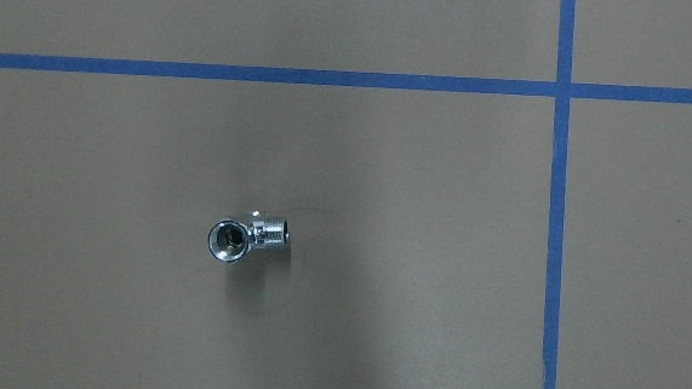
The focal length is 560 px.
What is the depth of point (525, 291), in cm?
37.9
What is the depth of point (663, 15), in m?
0.381
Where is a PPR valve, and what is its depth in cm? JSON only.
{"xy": [233, 236], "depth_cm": 34.1}
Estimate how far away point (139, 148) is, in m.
0.384
